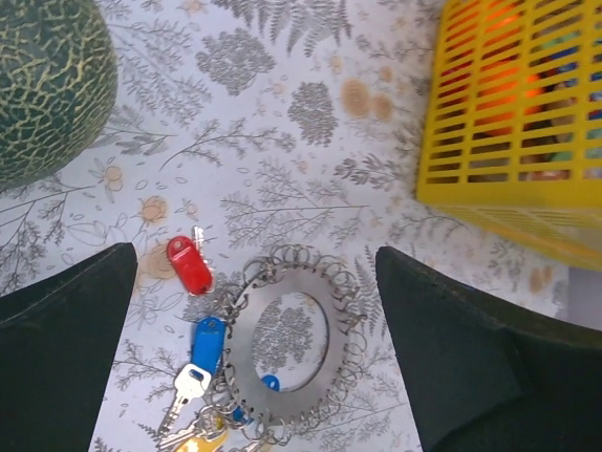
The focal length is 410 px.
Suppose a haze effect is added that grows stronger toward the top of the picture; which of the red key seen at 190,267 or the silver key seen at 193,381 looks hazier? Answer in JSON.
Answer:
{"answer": "the red key"}
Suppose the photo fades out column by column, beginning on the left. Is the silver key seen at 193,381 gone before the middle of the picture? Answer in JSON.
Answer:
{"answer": "yes"}
